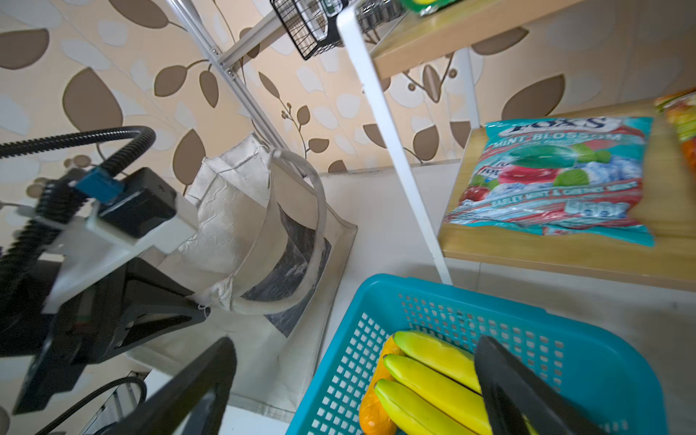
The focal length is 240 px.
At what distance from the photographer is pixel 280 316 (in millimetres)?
345

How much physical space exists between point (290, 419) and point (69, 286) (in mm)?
324

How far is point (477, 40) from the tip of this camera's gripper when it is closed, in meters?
0.134

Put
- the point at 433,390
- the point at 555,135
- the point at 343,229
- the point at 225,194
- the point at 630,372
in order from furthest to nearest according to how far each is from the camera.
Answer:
the point at 343,229 > the point at 225,194 > the point at 433,390 > the point at 555,135 > the point at 630,372

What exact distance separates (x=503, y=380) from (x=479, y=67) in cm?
50.8

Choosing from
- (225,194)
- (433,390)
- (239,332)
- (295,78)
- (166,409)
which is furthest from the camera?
(295,78)

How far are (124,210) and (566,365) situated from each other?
0.365 m

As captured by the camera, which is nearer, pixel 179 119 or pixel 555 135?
pixel 555 135

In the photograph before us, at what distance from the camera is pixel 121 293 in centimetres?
19.4

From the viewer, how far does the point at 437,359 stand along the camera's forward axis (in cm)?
27.7

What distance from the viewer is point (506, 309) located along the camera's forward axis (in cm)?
23.0

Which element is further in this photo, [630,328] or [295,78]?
[295,78]

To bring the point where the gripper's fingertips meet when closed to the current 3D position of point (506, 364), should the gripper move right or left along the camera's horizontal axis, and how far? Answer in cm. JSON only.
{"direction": "right", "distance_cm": 5.2}

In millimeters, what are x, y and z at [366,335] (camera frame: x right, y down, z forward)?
(12, 152, 320)

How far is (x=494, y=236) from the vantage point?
0.731ft

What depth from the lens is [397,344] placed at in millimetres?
296

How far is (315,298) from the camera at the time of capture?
0.486 meters

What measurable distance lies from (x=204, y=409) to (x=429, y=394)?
10.35 inches

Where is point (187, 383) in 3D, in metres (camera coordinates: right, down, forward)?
(-0.045, 0.043, 0.065)

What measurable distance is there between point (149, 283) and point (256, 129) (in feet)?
2.435

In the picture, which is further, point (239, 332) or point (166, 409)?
point (239, 332)

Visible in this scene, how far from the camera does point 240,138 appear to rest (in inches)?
32.34

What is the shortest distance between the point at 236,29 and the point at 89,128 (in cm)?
41.4

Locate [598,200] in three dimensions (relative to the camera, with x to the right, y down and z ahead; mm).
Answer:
(170, -7, 171)

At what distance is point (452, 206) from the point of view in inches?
10.51

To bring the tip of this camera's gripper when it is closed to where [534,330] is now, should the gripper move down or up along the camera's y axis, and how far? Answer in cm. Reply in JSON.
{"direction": "down", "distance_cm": 5.0}

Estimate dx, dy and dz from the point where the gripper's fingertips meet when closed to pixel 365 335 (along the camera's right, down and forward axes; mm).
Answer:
(13, 101, 225)
